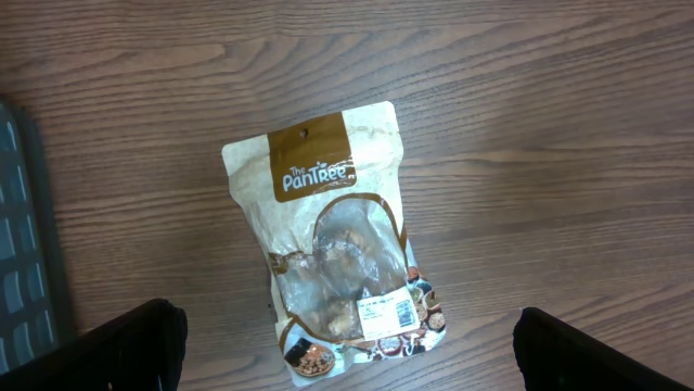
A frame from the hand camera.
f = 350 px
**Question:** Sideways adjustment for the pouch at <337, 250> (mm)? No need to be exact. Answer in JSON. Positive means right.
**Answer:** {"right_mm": -9}

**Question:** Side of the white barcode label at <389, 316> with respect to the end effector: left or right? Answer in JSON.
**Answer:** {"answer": "right"}

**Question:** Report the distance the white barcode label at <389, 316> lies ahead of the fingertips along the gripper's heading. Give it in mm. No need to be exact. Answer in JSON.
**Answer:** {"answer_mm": 155}

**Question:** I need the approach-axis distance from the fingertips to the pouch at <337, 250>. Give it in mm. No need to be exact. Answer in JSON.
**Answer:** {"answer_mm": 179}

